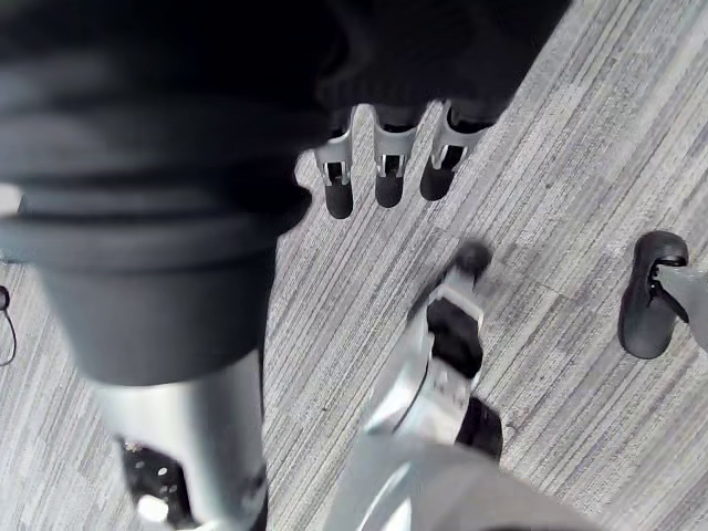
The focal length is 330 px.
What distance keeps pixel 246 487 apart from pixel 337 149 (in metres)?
0.118

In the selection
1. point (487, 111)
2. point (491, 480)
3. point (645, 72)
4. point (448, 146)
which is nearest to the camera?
point (487, 111)

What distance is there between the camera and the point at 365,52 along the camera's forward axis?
2.11 inches

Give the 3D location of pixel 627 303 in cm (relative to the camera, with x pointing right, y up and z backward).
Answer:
(43.0, -4.1, -50.6)

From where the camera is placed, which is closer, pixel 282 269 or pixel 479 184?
pixel 479 184

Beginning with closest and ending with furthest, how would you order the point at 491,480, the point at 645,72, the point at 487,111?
the point at 487,111 < the point at 491,480 < the point at 645,72

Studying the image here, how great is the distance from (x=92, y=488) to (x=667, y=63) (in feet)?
4.736

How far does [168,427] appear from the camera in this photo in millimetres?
65

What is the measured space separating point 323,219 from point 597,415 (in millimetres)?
560

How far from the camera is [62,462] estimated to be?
87.1 cm

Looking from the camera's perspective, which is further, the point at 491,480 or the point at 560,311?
the point at 560,311

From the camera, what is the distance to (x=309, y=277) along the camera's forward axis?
0.638m

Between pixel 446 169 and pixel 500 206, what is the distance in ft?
1.458

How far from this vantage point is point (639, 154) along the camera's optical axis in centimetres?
48.7

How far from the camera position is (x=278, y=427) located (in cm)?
68.7

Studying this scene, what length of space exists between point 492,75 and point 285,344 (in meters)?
0.635

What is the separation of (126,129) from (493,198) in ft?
1.904

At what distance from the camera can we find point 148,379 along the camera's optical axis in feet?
0.190

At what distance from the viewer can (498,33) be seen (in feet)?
0.203

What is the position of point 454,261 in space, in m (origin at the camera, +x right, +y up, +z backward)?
(0.186, 0.026, -0.568)

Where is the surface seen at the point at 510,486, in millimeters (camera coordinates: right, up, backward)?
(86, -109, -173)

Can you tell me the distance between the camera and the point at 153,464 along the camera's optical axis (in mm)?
70
